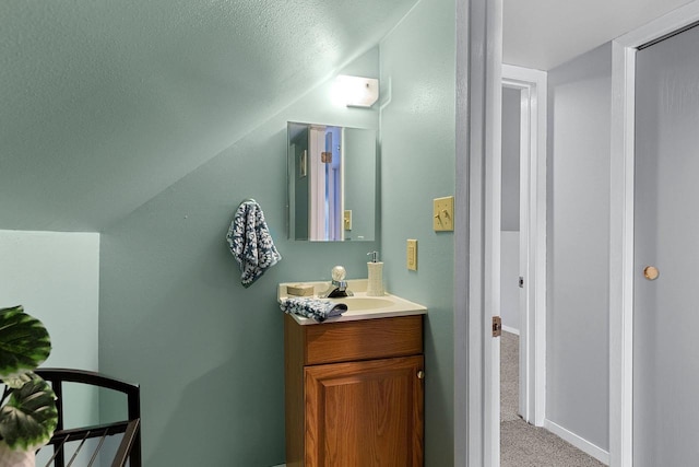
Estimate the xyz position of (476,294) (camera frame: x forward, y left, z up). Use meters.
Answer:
(1.35, -0.44, -0.21)

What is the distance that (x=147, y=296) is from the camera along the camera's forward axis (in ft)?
5.71

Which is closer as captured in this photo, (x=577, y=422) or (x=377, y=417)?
(x=377, y=417)

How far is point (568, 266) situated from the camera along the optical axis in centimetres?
223

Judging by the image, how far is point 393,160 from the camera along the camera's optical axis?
1.94m

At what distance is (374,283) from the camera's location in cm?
196

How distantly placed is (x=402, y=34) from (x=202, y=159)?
1.10 m

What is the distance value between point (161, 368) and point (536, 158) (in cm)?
235

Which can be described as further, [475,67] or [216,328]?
[216,328]

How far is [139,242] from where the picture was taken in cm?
172

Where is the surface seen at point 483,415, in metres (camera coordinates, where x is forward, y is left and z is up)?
(1.34, -0.47, -0.63)

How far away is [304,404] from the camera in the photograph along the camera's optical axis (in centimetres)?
151

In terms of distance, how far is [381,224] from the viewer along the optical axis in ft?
6.82

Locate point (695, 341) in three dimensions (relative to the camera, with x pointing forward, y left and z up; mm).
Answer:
(1651, -1481, -463)

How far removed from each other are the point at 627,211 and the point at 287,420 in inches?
76.4

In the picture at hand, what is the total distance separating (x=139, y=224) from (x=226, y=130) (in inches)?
26.4

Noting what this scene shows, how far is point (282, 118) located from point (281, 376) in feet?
4.23

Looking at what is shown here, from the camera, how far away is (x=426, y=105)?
1630mm

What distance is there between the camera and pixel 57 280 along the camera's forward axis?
1.12m

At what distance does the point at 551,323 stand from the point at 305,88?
1956 millimetres

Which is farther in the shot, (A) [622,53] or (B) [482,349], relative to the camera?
(A) [622,53]

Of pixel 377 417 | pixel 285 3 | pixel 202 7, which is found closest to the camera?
pixel 202 7

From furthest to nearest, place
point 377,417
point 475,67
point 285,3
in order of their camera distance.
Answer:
1. point 377,417
2. point 475,67
3. point 285,3
